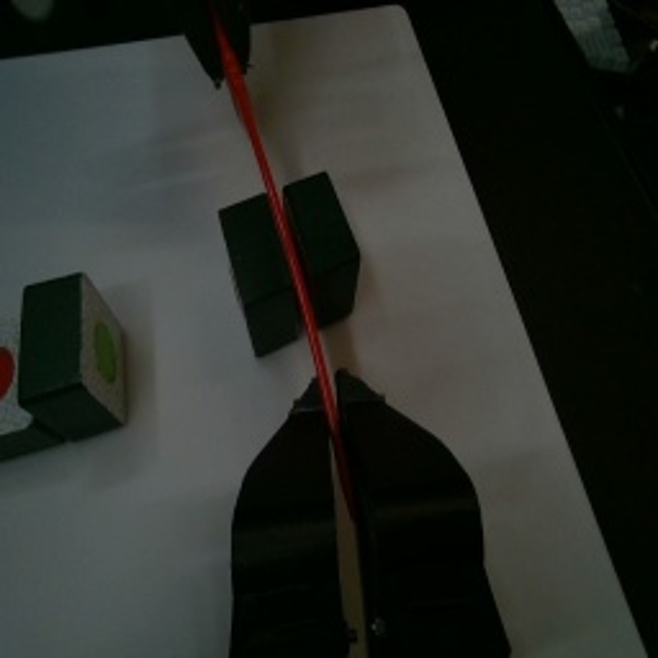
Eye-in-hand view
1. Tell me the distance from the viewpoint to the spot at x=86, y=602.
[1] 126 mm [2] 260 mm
1
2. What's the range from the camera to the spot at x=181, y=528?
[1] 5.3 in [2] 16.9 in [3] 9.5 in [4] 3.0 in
1
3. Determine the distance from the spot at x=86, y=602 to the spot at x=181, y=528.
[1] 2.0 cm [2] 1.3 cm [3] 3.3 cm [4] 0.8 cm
3
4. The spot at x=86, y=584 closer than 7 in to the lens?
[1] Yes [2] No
1
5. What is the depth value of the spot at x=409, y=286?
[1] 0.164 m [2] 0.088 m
1
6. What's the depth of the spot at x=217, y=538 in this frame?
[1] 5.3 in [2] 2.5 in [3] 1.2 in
1
